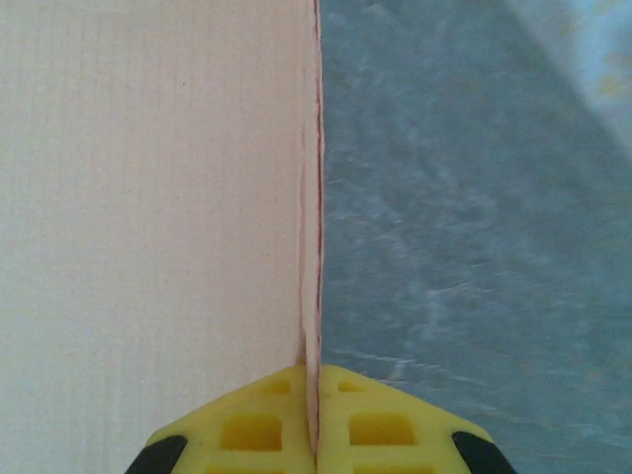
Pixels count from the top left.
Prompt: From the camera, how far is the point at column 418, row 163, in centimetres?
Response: about 24.8 centimetres

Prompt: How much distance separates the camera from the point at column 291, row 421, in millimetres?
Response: about 70 millimetres

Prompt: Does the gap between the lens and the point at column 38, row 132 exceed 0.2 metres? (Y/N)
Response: N

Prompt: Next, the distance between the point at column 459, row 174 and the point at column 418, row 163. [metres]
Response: about 0.036 metres

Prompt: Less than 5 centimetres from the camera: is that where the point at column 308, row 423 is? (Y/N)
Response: N

